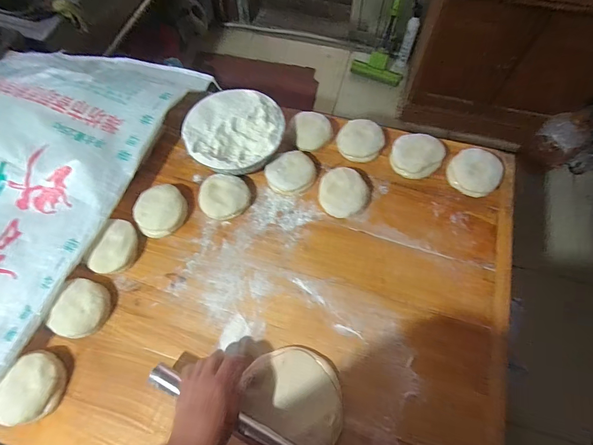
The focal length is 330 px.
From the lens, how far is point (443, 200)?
2.171 ft

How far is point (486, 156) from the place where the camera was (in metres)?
0.669

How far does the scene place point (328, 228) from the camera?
2.121 feet

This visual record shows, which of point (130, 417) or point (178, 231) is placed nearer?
point (130, 417)

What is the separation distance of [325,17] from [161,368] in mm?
2351

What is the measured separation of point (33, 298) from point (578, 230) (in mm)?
2236

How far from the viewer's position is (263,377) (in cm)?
52.3

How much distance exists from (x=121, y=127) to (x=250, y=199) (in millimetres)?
301

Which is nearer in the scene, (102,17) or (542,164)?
(102,17)

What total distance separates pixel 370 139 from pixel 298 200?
0.198 metres

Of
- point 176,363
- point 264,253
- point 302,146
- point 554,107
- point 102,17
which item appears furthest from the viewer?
point 554,107

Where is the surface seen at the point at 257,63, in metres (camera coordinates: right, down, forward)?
(-0.247, -0.996, 2.097)

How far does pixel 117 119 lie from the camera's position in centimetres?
68.2

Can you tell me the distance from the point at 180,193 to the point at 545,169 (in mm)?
1773

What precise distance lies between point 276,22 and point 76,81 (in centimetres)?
195.6

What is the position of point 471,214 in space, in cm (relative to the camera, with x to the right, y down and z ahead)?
(33.9, -1.6, 65.0)

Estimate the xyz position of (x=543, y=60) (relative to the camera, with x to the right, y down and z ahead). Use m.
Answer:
(1.001, -0.658, 1.357)

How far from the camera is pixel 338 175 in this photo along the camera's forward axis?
652 millimetres

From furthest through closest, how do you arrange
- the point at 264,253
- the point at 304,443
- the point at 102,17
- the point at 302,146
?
the point at 102,17
the point at 302,146
the point at 264,253
the point at 304,443

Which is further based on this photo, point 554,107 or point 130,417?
point 554,107

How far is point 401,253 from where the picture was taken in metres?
0.614

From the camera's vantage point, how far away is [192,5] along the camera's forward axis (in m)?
1.985

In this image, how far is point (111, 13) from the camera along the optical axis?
4.140 feet
